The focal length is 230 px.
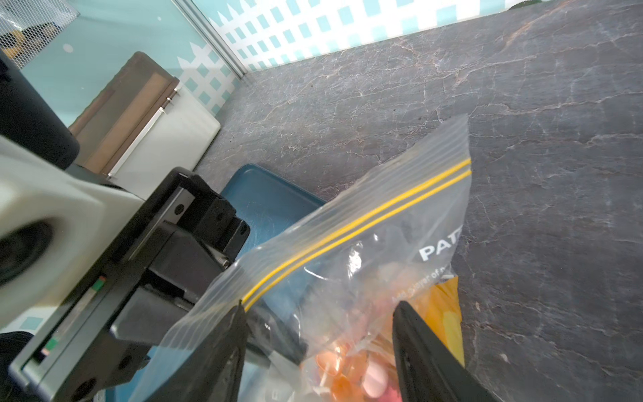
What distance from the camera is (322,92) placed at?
43.8cm

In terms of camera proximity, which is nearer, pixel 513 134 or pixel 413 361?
pixel 413 361

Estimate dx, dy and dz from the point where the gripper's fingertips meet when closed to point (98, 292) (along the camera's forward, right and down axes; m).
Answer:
(0.006, -0.099, -0.009)

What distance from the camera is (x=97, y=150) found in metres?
0.445

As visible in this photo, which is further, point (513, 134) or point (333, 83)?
point (333, 83)

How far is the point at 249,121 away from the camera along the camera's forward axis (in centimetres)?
55.4

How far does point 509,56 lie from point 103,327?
0.405 metres

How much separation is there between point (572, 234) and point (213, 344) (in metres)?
0.235

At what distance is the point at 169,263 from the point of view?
10.7cm

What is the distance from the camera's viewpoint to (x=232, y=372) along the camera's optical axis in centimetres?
8.3

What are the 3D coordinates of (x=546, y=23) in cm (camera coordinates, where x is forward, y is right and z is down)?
(25.3, 26.0, -17.9)

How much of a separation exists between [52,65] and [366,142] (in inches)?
28.50

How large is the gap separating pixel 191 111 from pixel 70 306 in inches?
21.65

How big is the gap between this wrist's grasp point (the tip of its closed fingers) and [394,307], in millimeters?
44

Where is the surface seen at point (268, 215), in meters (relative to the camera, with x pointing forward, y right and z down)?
(0.337, -0.071, 0.029)

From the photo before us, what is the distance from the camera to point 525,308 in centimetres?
15.6

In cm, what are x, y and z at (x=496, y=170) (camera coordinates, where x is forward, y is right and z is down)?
(20.8, 16.7, -2.1)

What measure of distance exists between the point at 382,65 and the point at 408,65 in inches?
1.98

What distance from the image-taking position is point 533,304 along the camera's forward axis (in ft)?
0.508

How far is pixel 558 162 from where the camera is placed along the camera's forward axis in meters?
0.186

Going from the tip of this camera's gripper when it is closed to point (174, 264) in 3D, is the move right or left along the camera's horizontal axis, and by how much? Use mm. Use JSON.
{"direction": "left", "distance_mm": 69}

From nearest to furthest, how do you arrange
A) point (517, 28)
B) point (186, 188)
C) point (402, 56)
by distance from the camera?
1. point (186, 188)
2. point (517, 28)
3. point (402, 56)

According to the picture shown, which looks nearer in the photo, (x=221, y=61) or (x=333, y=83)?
(x=333, y=83)

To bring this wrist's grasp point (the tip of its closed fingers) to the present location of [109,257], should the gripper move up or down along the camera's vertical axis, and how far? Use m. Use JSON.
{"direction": "up", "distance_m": 0.022}

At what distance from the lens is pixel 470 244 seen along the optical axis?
19.1 cm

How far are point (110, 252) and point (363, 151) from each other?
0.270 m

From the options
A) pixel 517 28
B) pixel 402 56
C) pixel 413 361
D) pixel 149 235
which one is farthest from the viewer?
pixel 402 56
